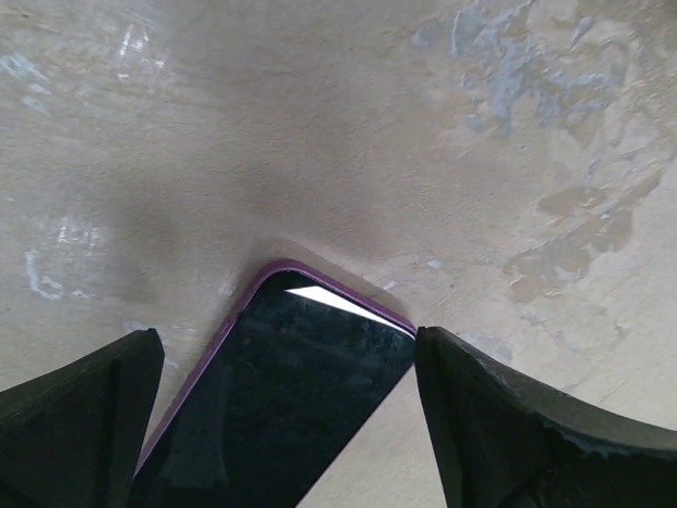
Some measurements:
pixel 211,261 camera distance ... 15.8cm.
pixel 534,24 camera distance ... 15.4cm.
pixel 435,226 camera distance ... 17.3cm.
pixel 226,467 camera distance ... 18.4cm.
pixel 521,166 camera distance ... 17.2cm.
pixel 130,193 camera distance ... 14.4cm.
